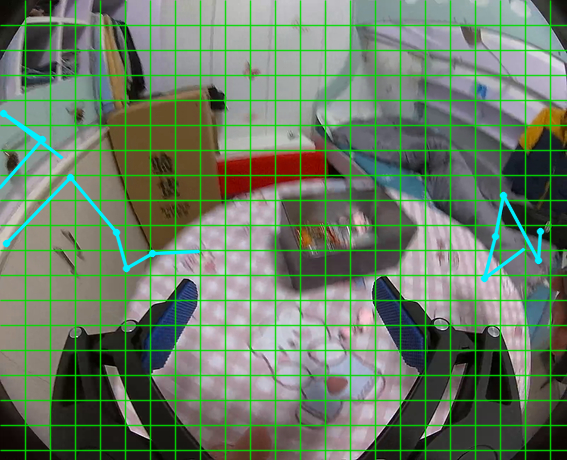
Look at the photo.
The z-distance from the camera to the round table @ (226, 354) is 0.170 m.
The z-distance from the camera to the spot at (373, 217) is 0.303 m.
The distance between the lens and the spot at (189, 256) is 0.258 m.
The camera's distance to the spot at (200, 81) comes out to 1.168 m.
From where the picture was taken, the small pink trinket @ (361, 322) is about 0.196 m away.
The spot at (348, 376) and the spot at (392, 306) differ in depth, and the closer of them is the spot at (392, 306).
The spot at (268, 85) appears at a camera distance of 1.330 m.
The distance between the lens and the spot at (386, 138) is 1.221 m.
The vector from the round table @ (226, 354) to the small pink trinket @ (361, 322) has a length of 0.137 m.
